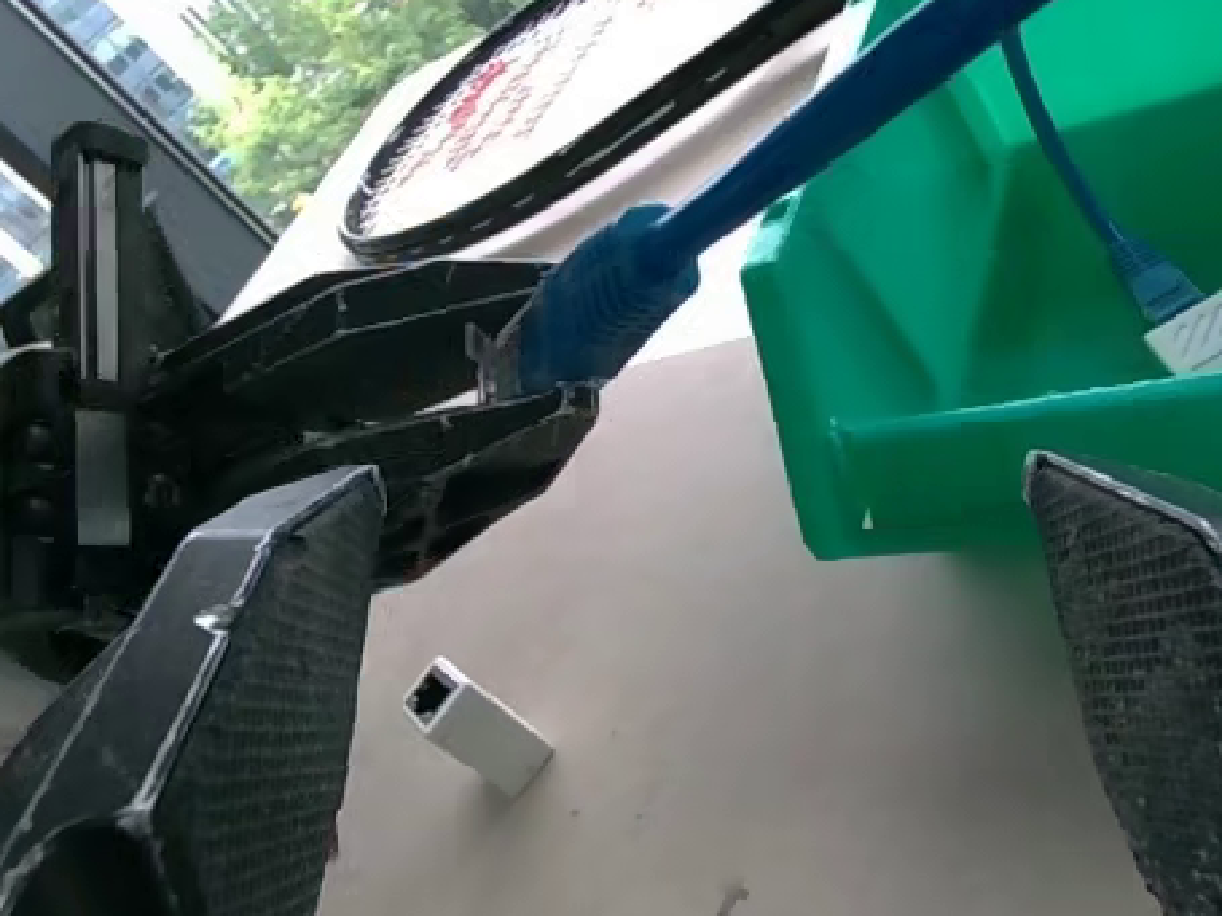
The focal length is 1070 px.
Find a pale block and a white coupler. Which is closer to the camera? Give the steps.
Pale block: pixel (1220, 334), depth ≈ 20.2 cm
White coupler: pixel (476, 721), depth ≈ 25.8 cm
Depths: 20.2 < 25.8
Answer: pale block
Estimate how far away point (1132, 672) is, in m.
0.084
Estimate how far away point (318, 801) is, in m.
0.081
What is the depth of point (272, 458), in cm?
17.9
